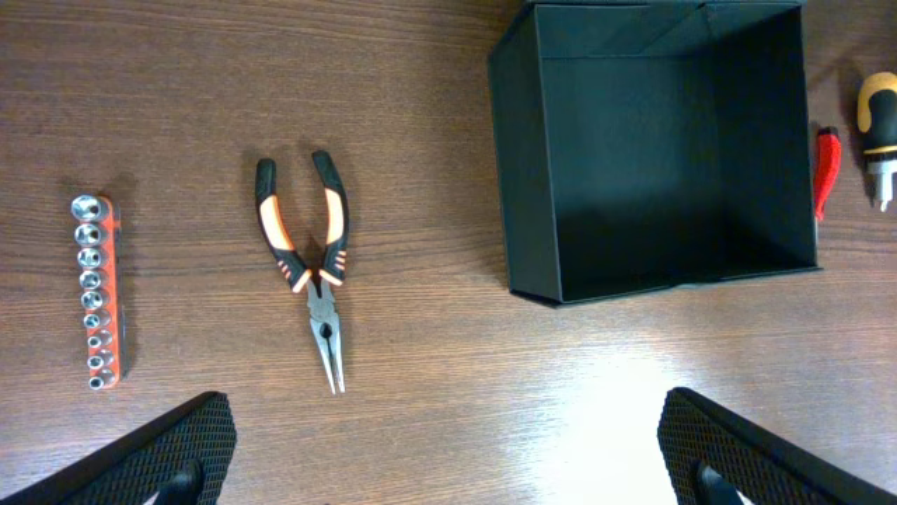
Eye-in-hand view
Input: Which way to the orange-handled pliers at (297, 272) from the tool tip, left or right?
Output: Should be left.
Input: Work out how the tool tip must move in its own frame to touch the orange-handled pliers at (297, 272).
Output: Move 10.0 centimeters left, 7.1 centimeters down and 19.2 centimeters forward.
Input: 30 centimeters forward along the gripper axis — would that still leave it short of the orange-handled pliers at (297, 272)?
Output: No
